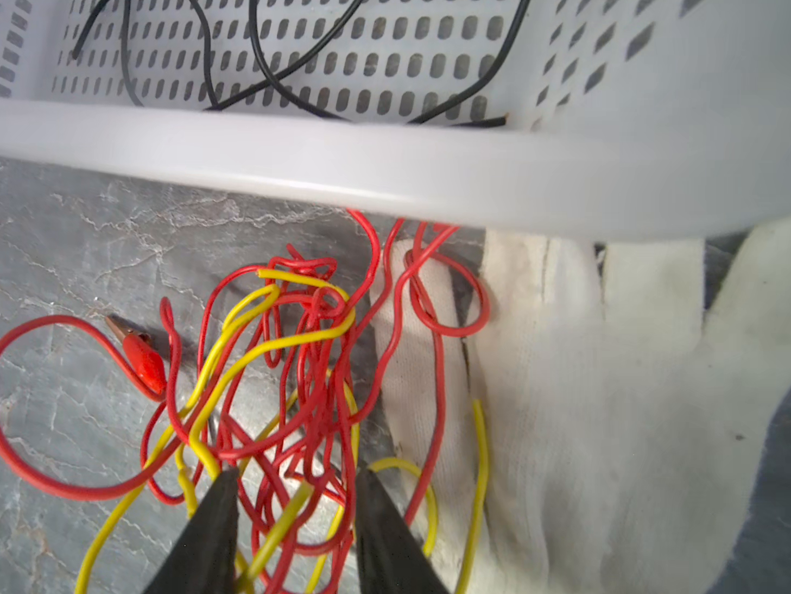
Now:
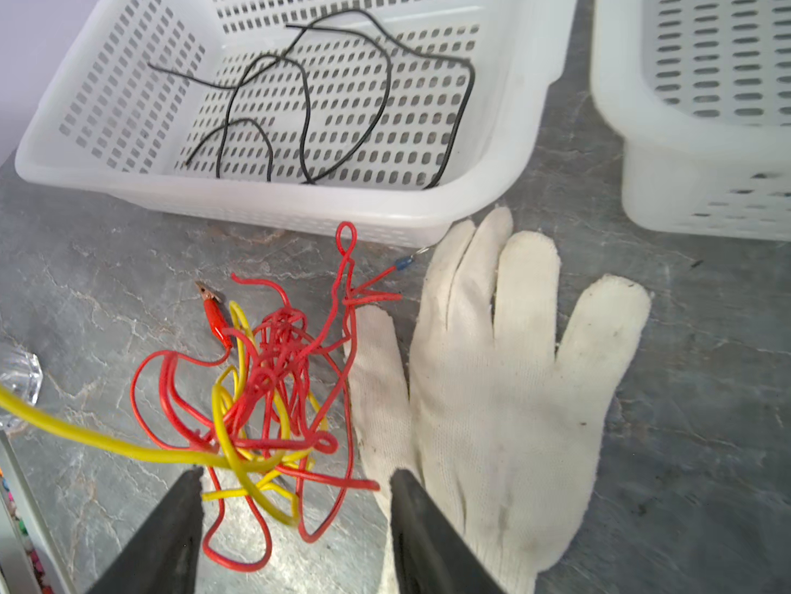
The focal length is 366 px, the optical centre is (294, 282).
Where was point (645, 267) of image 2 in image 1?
out of view
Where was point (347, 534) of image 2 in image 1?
hidden
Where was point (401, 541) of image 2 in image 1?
on the gripper
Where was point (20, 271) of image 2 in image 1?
out of view
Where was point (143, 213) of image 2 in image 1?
hidden
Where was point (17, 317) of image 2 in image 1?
out of view
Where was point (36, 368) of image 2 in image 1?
out of view
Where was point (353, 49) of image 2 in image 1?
out of view
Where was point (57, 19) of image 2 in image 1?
out of view
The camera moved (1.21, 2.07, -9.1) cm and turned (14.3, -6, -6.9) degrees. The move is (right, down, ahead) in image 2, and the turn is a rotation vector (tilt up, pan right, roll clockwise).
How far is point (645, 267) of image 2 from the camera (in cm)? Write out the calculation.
Match in image 1: out of view, so can't triangulate
Depth by eye ~ 18.8 cm
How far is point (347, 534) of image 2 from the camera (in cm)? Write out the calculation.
Match in image 1: hidden, so can't triangulate
Depth by eye ~ 19.6 cm
